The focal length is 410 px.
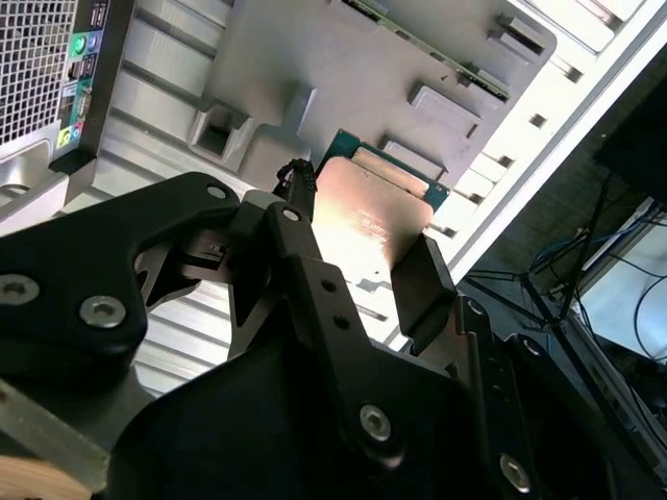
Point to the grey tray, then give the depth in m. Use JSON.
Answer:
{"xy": [345, 61], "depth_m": 0.305}

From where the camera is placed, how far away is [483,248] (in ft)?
1.295

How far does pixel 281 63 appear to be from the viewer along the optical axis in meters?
0.306

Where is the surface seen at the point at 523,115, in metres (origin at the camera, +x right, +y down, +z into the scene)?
(0.153, -0.105, 0.328)

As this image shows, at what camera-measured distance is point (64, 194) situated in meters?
0.307

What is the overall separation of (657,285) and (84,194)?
1.546m

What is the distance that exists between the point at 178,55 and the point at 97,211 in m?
0.274

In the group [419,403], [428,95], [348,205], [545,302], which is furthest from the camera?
[545,302]

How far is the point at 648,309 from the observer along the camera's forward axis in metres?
1.330

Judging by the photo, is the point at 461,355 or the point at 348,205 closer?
the point at 461,355

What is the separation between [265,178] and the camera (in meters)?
0.205

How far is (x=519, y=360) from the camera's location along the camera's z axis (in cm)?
10.9

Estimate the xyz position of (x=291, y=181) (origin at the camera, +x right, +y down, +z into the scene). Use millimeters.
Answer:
(-14, -22, 142)

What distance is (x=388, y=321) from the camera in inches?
17.54

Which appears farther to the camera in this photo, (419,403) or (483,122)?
(483,122)

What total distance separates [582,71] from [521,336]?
0.285m

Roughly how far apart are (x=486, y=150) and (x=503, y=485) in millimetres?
320

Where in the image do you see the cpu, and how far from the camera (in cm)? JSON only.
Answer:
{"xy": [370, 218], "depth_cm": 15.0}

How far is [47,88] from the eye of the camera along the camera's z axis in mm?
253
